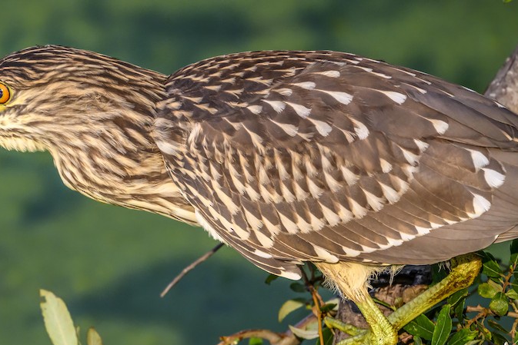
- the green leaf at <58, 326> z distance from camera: 30.8 in
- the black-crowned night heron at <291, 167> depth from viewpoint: 33.0 in
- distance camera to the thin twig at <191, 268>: 35.8 in
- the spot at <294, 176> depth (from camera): 33.0 in
